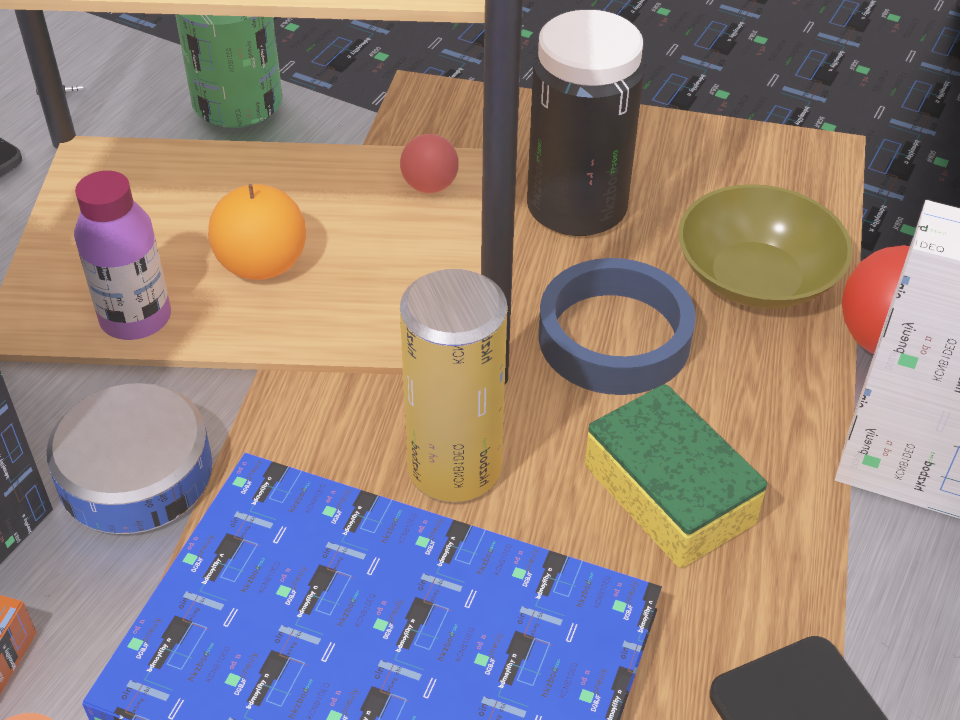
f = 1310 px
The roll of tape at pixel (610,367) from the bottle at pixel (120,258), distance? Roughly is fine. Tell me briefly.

About 29 centimetres, straight-line.

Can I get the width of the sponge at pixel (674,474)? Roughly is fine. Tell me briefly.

Roughly 6 centimetres.

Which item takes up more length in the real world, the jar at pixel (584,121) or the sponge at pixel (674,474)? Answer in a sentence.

The jar is bigger.

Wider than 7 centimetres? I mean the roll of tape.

yes

